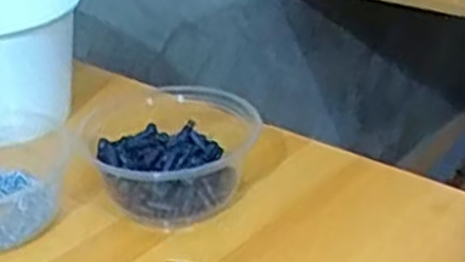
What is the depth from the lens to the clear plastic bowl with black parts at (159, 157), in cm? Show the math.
Edge pixels: (79, 134), (259, 134)
Physical span across the line of sight: about 13.6 cm
Apparent span = 259 - 79 = 180 px
Focal length: about 800 px
Depth = focal length * physical span / apparent span = 800 * 13.6 / 180 = 60.4 cm
